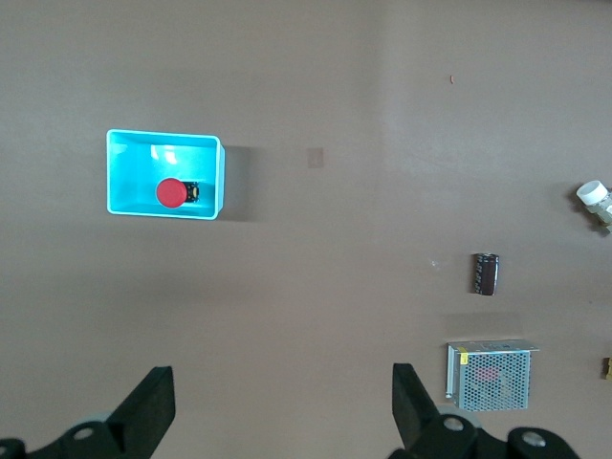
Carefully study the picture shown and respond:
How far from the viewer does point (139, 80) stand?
1.737 feet

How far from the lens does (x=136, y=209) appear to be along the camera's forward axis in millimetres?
509

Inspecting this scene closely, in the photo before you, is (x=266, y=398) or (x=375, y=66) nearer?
(x=375, y=66)

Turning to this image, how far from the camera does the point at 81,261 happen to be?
562mm

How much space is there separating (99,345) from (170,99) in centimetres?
39.6

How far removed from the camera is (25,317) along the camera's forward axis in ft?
1.871

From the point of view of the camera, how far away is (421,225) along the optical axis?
1.874 feet

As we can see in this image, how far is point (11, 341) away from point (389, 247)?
0.608m

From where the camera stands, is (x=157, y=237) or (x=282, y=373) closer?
(x=157, y=237)

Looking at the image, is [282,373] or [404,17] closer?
[404,17]

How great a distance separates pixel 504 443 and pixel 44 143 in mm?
647

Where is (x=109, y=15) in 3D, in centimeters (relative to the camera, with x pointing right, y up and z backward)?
(-28.0, 30.6, -51.6)

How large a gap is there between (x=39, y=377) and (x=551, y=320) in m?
0.828

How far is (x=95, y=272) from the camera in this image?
565 millimetres

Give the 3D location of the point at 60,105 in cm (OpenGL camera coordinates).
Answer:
(-35.9, 18.5, -53.0)

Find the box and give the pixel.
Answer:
(211, 182)

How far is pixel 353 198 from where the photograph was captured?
1.846ft

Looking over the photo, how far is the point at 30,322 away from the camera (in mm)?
572
